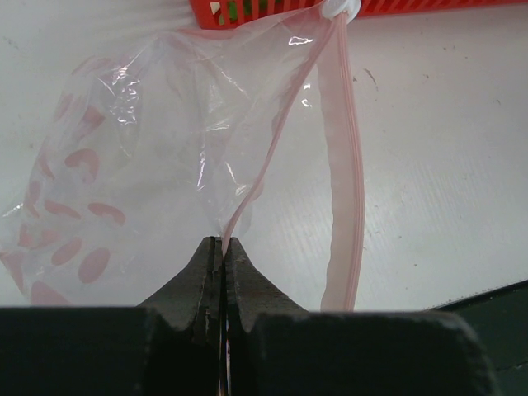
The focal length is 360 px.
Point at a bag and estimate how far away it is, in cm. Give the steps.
Location: (200, 146)
Edge pixels: (38, 152), (358, 158)
Span in pixels = sqrt((358 - 38)^2 + (158 - 152)^2) = 320 px
Real span ≈ 32.2 cm
Distance from the camera = focal length * real span / span in pixels = 360 * 32.2 / 320 = 36.2 cm
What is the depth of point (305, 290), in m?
0.331
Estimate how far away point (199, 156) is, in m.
0.346
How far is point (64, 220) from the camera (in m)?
0.350
